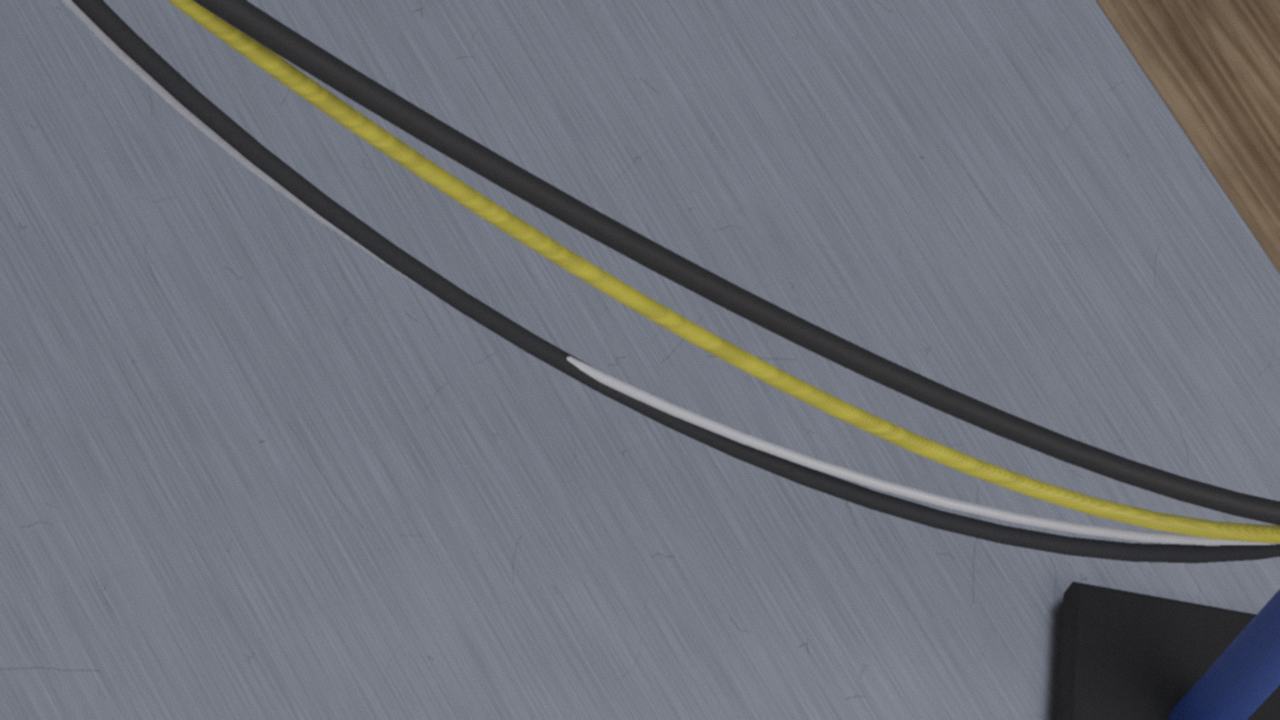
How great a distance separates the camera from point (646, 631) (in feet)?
4.51

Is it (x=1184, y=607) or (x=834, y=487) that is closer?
(x=834, y=487)

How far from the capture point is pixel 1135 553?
1264mm

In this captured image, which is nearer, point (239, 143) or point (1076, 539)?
point (239, 143)

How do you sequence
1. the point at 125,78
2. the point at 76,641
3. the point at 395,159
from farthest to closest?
the point at 125,78, the point at 76,641, the point at 395,159

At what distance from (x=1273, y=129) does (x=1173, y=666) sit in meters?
1.26

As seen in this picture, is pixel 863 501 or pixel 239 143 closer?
pixel 239 143

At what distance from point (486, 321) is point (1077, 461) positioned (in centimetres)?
18.8

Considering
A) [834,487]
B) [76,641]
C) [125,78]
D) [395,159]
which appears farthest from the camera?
[125,78]

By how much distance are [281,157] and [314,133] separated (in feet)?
0.05

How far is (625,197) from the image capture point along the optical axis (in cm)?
145.1

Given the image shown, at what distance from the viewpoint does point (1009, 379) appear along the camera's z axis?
4.760 ft

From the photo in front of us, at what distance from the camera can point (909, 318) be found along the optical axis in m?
1.45

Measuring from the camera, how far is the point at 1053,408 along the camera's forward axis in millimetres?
1449

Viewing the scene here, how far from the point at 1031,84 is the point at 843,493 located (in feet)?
1.04

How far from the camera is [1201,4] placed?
2.64m

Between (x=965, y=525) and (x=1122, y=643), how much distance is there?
0.16 m

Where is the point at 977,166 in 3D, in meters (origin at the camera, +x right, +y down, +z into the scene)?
(0.127, -0.073, 1.489)

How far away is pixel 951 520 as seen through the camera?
1.26 m

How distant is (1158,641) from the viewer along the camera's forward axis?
1398mm

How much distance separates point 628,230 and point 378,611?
0.28 m

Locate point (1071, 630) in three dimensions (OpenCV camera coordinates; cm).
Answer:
(15.2, 9.5, 139.5)

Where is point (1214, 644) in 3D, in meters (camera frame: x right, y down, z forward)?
(0.203, 0.101, 1.402)
